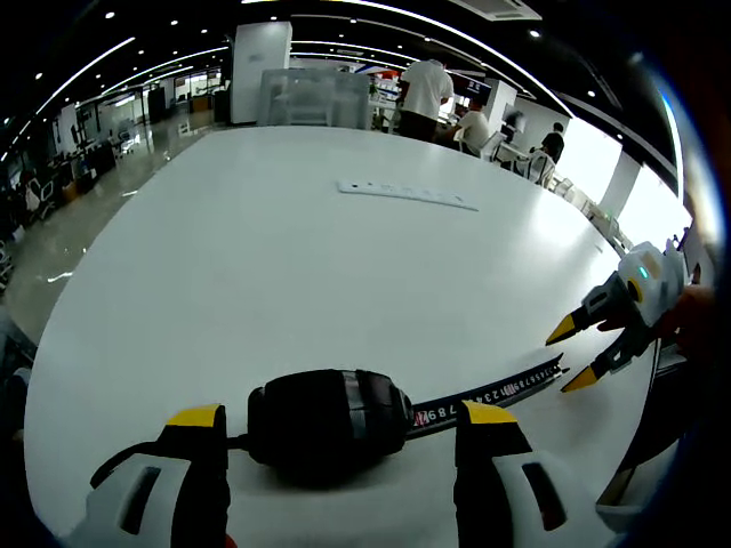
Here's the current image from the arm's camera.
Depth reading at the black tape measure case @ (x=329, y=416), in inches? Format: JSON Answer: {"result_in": 3.2}
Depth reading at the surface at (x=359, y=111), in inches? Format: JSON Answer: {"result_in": 32.1}
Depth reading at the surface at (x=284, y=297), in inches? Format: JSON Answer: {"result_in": 8.6}
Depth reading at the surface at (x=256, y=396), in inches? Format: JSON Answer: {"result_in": 3.9}
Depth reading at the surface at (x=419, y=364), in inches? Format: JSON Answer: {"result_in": 7.6}
